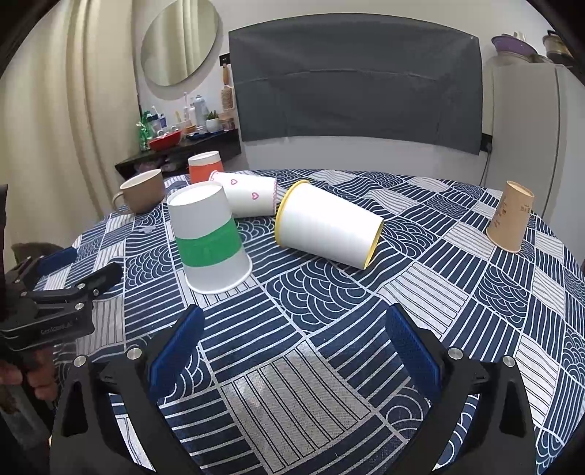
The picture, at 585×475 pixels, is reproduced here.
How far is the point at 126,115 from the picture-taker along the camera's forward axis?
867 millimetres

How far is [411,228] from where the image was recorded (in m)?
0.267

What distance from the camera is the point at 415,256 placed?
0.737ft

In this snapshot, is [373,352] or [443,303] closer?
[373,352]

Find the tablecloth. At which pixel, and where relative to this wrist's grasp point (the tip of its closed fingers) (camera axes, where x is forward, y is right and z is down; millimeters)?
(328, 384), offset (-2, 24, 57)

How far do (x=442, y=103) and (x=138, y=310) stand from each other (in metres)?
1.138

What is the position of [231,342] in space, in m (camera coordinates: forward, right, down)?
(0.159, -0.047, 0.077)

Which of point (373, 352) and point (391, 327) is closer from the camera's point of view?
point (391, 327)

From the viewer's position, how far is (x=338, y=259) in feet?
0.690

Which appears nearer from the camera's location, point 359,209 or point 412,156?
point 359,209

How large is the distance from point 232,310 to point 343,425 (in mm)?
131

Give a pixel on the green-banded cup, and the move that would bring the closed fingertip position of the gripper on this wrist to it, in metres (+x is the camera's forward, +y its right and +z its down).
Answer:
[210, 241], offset (0.052, -0.069, -0.038)

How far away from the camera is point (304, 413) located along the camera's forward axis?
110 millimetres

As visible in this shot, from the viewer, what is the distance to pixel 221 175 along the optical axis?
0.290 m

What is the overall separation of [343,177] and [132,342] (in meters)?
0.443

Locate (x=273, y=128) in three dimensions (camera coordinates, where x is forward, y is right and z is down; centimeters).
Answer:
(94.2, -8.1, -53.3)

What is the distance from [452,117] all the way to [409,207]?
79.1cm

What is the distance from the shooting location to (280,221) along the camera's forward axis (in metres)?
0.214

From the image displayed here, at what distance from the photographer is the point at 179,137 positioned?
2.910ft

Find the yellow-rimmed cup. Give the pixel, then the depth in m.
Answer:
(328, 228), 0.200 m
